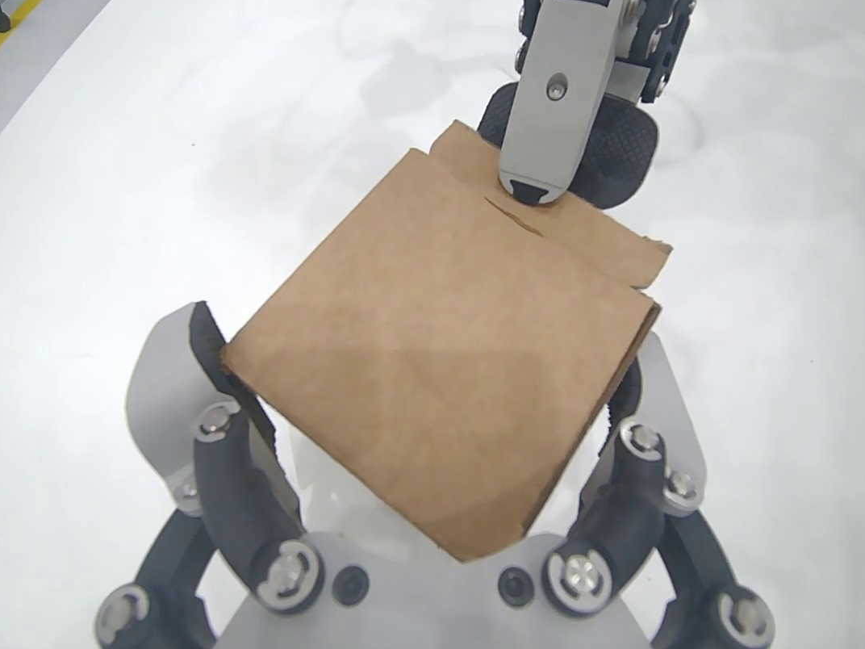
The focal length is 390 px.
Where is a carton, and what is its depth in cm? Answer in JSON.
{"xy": [446, 356], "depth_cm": 9.6}
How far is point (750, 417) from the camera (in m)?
0.169
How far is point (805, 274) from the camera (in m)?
0.194
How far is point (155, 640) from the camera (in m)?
0.058
